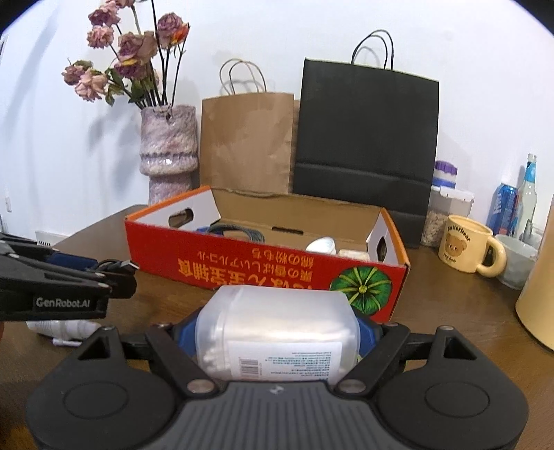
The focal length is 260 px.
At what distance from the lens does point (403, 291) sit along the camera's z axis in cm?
30.9

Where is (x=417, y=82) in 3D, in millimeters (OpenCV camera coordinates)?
(249, -299, 337)

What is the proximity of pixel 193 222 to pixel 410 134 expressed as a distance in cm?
41.4

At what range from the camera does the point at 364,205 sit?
42.0 cm

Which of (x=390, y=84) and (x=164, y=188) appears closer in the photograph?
(x=390, y=84)

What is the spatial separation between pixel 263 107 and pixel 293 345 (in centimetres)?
48.9

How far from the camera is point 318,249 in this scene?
0.342m

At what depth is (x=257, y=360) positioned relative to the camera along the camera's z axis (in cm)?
8.6

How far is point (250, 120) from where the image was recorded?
1.539ft

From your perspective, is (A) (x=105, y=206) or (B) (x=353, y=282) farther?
(A) (x=105, y=206)

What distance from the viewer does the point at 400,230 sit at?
1.459 ft

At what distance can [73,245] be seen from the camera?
0.371 meters

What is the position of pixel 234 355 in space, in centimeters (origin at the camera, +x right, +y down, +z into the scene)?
(-1.5, 3.8, 8.6)

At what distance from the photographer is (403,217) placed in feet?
1.429

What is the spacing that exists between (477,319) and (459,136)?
0.439m

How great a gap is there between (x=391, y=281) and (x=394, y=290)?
0.010m

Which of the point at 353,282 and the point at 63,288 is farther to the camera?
the point at 353,282

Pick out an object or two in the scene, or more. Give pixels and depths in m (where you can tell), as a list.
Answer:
- cream jug (540, 294)
- white plug (62, 327): 0.172 m
- bear mug (466, 244): 0.352 m
